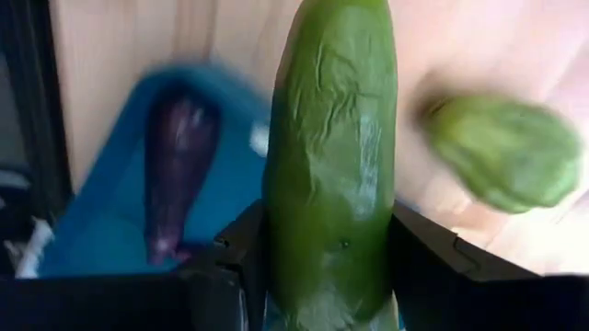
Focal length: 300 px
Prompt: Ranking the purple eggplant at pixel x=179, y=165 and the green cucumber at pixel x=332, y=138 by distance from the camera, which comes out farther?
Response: It would be the purple eggplant.

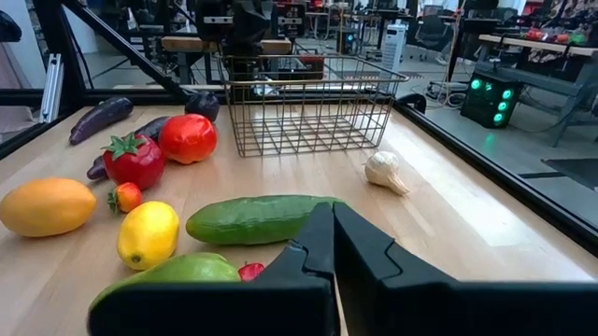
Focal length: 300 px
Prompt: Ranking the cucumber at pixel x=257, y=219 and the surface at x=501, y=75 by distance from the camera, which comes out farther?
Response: It would be the surface at x=501, y=75.

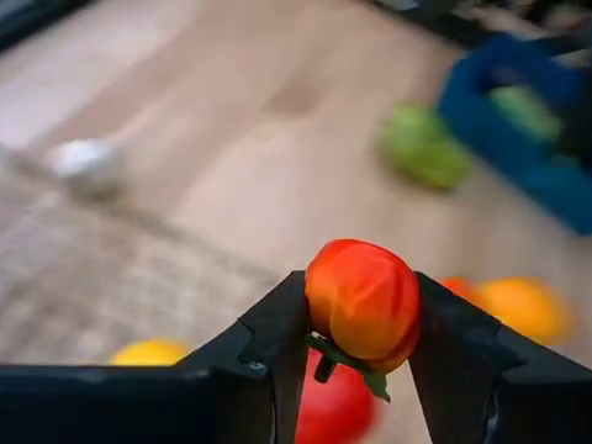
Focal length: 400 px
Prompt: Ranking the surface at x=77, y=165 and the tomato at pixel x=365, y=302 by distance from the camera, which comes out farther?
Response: It would be the surface at x=77, y=165.

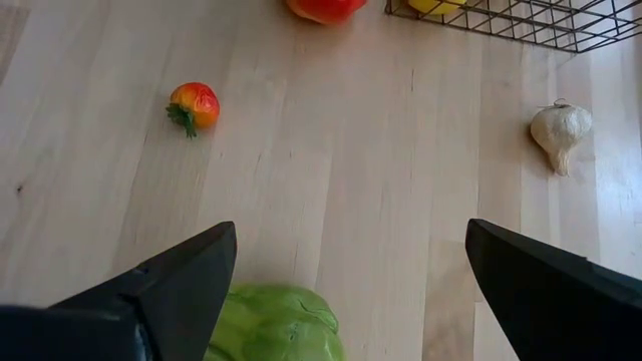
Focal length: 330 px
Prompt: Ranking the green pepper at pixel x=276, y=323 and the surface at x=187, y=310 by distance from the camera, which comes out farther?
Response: It would be the green pepper at pixel x=276, y=323.

